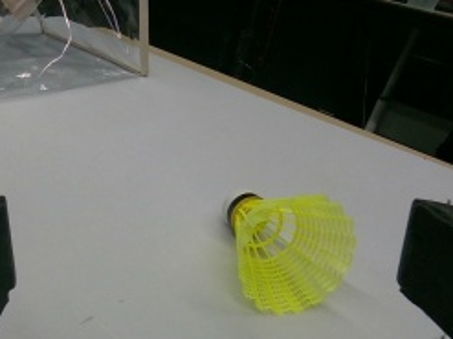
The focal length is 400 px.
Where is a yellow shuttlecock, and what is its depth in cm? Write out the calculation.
Pixel: (287, 250)
Endpoints: (288, 199), (305, 309)
Size in the image = √((305 − 288)² + (309 − 199)²) = 111 px
Real size ≈ 6.0 cm
Depth = focal length × real size / size in the image = 400 × 6.0 / 111 = 21.6 cm
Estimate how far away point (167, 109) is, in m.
0.418
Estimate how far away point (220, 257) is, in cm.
23.6
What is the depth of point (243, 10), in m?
1.813
